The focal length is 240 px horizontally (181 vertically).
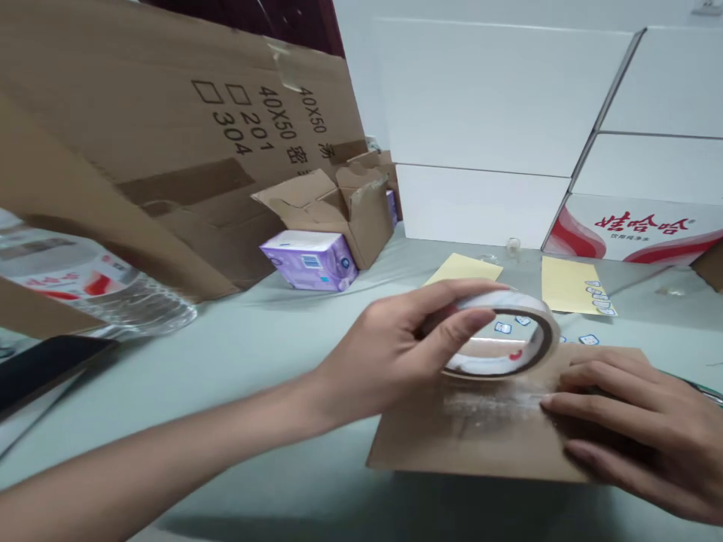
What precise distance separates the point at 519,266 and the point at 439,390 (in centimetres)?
39.8

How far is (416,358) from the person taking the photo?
113 millimetres

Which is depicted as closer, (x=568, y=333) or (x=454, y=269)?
(x=568, y=333)

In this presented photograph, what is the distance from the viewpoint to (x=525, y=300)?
110 millimetres

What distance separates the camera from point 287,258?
44.2 cm

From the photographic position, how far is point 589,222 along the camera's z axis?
360 millimetres

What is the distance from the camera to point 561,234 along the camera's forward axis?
1.348 ft

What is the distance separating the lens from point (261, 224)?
53.5 centimetres

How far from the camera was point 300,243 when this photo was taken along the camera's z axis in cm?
43.6

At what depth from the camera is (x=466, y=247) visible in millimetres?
540

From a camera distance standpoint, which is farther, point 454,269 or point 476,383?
point 454,269

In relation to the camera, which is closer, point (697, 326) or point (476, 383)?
point (476, 383)

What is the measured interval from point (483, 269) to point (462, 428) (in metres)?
0.373

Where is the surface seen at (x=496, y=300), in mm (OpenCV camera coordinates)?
(70, 21, 114)

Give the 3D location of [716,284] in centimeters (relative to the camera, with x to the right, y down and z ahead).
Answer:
(69.9, 3.8, 25.1)

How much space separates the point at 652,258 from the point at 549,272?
0.909 feet

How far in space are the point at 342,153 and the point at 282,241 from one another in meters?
0.412

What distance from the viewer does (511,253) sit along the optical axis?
18.49 inches

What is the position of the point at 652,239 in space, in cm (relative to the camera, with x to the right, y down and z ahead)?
(58.3, -9.2, 31.2)

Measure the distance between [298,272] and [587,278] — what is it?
54.8 cm

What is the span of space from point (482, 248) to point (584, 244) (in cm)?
24.1
